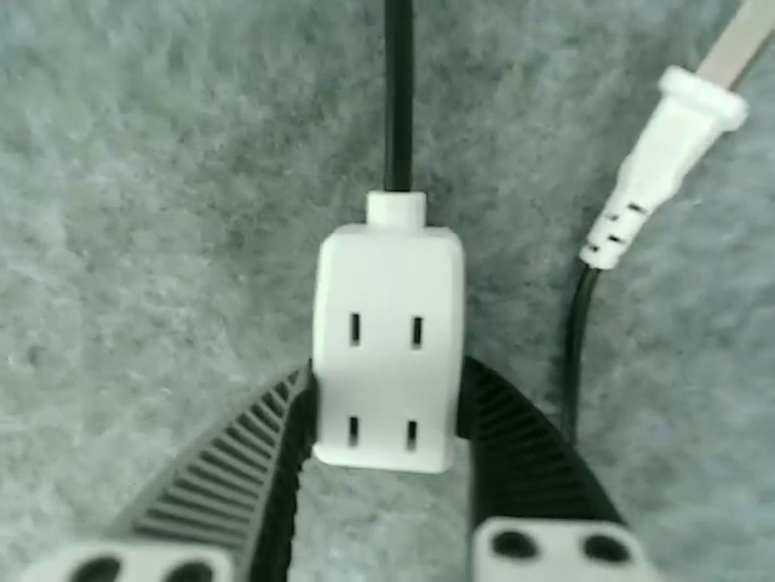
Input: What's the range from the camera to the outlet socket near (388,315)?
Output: 0.109 meters
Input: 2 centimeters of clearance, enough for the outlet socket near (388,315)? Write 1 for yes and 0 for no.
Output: 0
